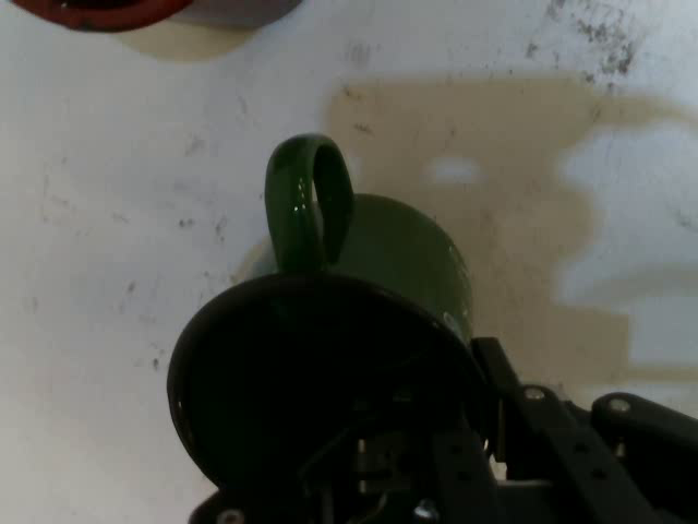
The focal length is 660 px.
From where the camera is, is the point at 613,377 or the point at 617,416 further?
the point at 613,377

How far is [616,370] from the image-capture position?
0.247 metres

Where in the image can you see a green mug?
(376, 262)

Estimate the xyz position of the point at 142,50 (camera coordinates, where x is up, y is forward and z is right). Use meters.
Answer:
(0.083, 0.261, -0.081)

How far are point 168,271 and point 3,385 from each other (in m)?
0.112

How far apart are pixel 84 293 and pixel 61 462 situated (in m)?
0.091

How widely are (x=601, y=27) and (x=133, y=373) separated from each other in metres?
0.236

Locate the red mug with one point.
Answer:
(105, 12)

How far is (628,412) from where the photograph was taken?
5.38 inches

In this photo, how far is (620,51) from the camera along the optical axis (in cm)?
22.0

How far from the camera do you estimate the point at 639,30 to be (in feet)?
0.713

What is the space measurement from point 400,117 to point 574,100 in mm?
60

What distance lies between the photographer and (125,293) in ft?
0.954

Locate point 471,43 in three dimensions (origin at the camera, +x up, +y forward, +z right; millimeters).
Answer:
(76, 231, 42)

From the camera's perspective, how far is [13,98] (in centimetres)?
28.1

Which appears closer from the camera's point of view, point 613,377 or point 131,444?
point 613,377

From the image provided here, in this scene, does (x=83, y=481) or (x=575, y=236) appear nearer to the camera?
(x=575, y=236)

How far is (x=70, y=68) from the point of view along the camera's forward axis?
27.1 cm

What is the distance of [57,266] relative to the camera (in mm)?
296
